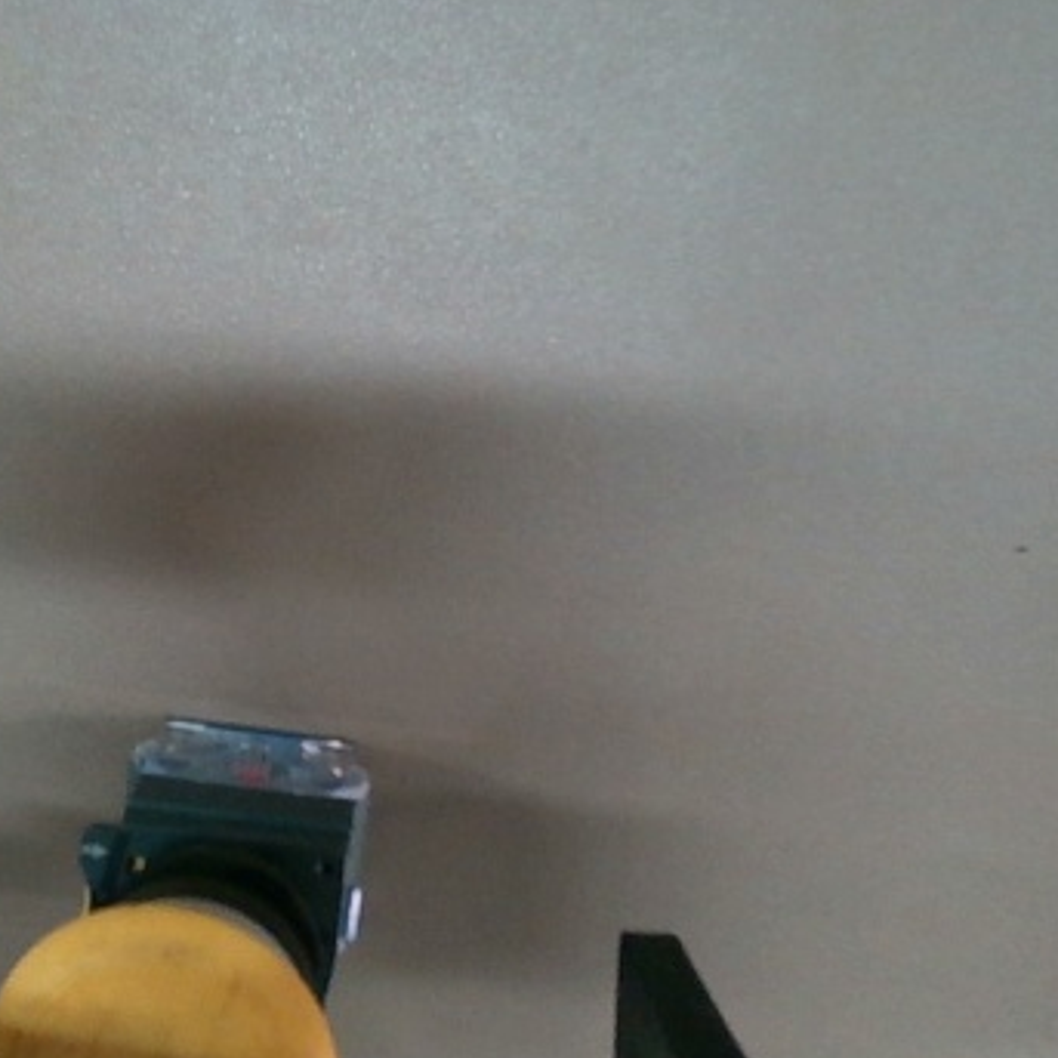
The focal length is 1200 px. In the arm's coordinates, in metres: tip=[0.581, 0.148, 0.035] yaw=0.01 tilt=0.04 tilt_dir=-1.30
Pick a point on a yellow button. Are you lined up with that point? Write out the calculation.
Yellow button: at (158, 1050)
Spot straight below the gripper: (277, 963)
Error right in the picture ≈ -0.010 m
Error up in the picture ≈ 0.012 m, ignoring height (the point only appears below the landing spot because of the viewpoint)
Picture right, in the arm's axes = (cos(yaw), sin(yaw)) = (cos(0.01), sin(0.01)) = (1.000, 0.010)
Picture up, in the arm's axes = (-sin(yaw), cos(yaw)) = (-0.010, 1.000)
Move = error right * picture right + error up * picture up = -0.010 * (1.000, 0.010) + 0.012 * (-0.010, 1.000) = (-0.010, 0.012) m
New position = tip + move = (0.581, 0.148) + (-0.010, 0.012) = (0.571, 0.160) m
Length of the move = sqrt((-0.010)^2 + 0.012^2) = 0.016 m
Lined up (within 0.02 m)? 0.016 < 0.02, so yes
